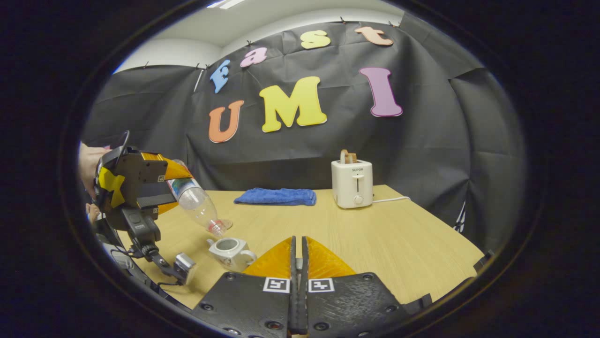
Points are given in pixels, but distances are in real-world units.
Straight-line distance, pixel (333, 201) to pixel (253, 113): 0.712 m.
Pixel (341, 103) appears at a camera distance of 0.614 m.
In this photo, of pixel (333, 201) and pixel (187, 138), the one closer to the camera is pixel (333, 201).
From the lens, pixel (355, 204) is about 0.463 m away.
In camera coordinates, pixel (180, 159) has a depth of 0.945 m.
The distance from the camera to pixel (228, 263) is 0.177 m.
